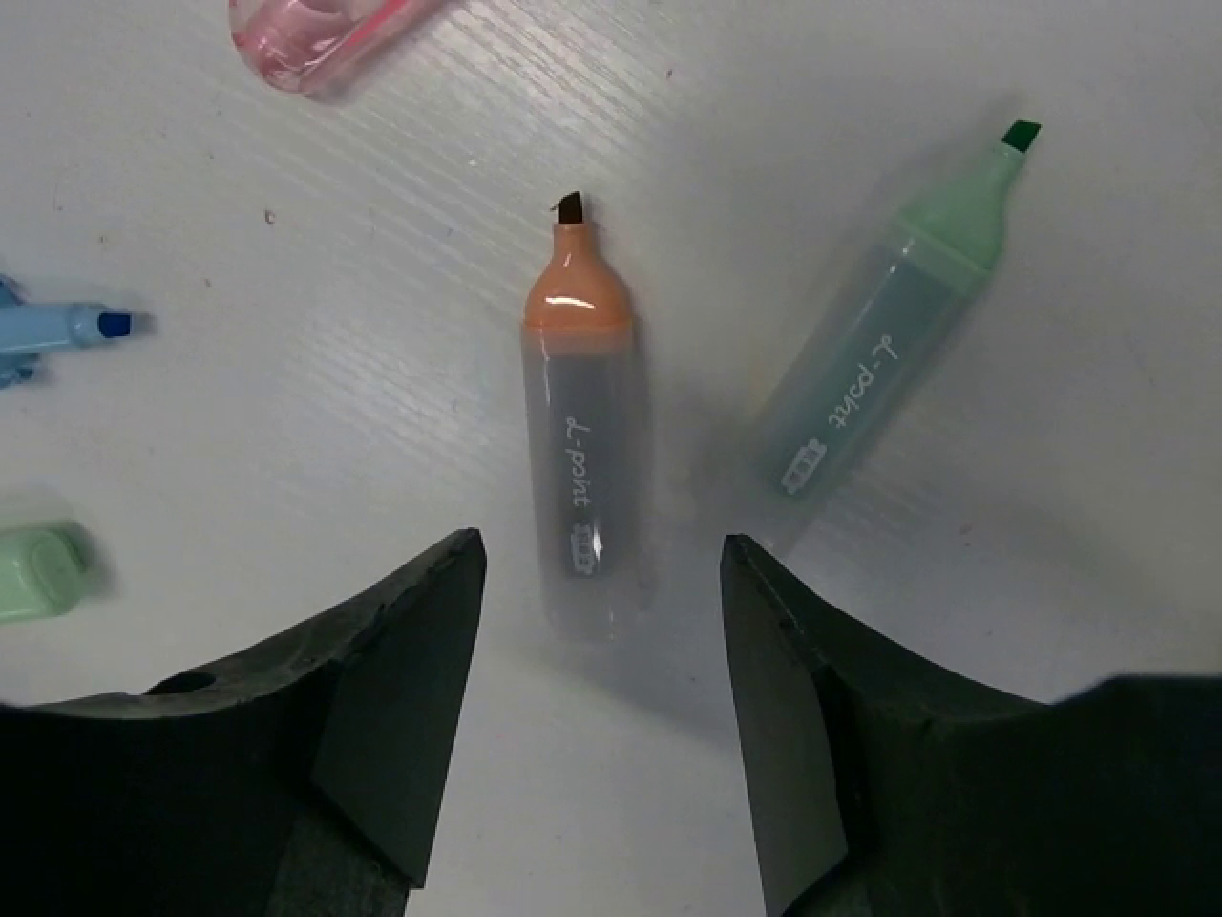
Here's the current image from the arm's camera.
**Question:** In this picture, how far from the camera is the orange highlighter at (579, 316)?
A. 4 cm
B. 15 cm
C. 8 cm
D. 30 cm
**Answer:** B

**Question:** I'd like the real length of the green highlighter at (936, 256), please.
A. 41 cm
B. 9 cm
C. 88 cm
D. 19 cm
**Answer:** B

**Question:** Across, is the orange highlighter at (579, 316) bigger than 4 cm?
A. Yes
B. No
**Answer:** B

**Question:** Give your best guess for how wide the green highlighter at (936, 256) is. Answer in centimetres. Round it.
**Answer:** 2 cm

**Question:** What's the distance from my viewpoint to the green highlighter at (936, 256)?
A. 28 cm
B. 15 cm
C. 54 cm
**Answer:** B

**Question:** How far apart are the orange highlighter at (579, 316) and the pink highlighter at (302, 46) in real space, point to point?
A. 7 cm
B. 4 cm
**Answer:** A

